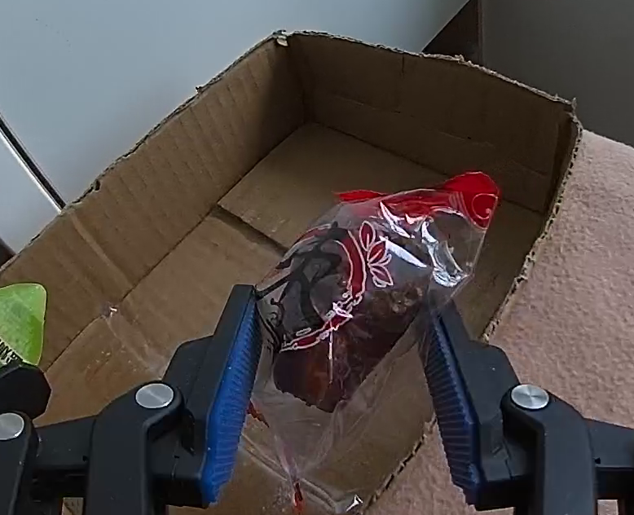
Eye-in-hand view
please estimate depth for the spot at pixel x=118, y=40 ~24 cm
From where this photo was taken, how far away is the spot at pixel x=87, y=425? ~8 cm
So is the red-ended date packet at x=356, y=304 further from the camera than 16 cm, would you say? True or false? false
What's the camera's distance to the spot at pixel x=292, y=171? ~26 cm
